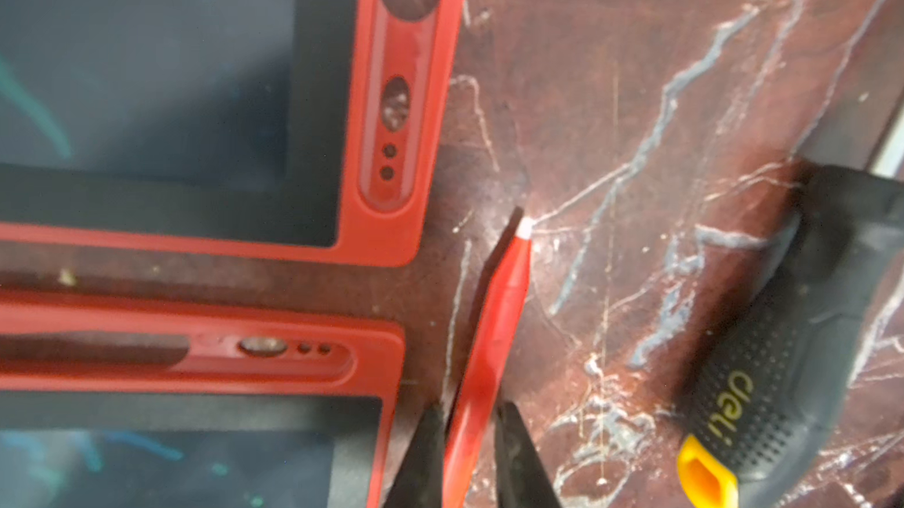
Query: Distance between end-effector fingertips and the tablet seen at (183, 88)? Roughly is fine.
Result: 9 cm
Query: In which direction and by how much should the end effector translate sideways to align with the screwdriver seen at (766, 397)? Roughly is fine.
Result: 7 cm right
